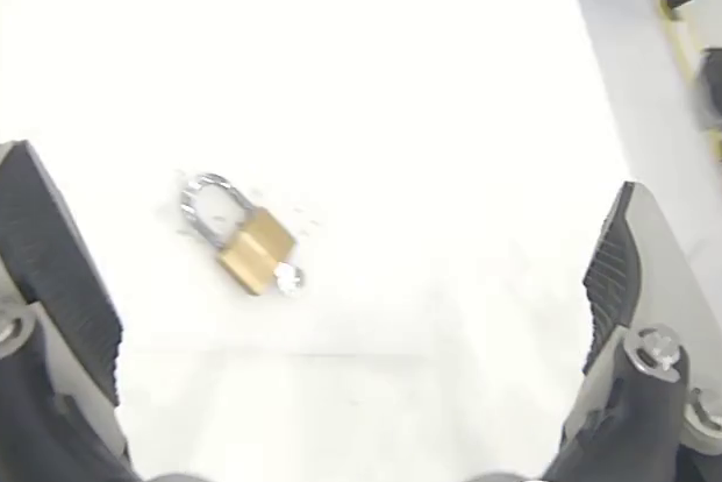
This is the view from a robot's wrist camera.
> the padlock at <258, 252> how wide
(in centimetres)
The padlock at <258, 252>: about 4.4 centimetres.
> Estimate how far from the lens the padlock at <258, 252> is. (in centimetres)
It's 34.6 centimetres away.
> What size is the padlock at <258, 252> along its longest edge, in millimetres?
close to 96 millimetres
